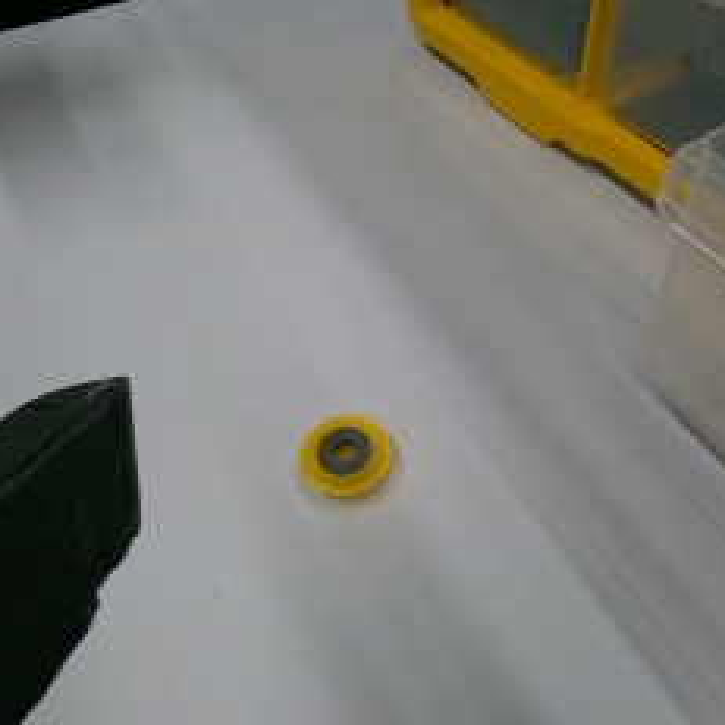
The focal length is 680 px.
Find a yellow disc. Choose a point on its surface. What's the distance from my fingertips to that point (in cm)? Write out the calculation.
Where the fingertips would meet: at (454, 400), depth ≈ 11.2 cm
Yellow disc: at (349, 444), depth ≈ 22.5 cm
Ahead = object depth − fingertip depth = 22.5 − 11.2 = 11.3 cm
Right of the fingertips ≈ -2.5 cm
Down from the fingertips ≈ 2.3 cm
Distance = √(ahead² + right² + down²) = √(11.3² + (-2.5)² + 2.3²) = 11.8 cm
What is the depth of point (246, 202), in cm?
31.0
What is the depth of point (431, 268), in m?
0.278
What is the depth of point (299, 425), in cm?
23.2
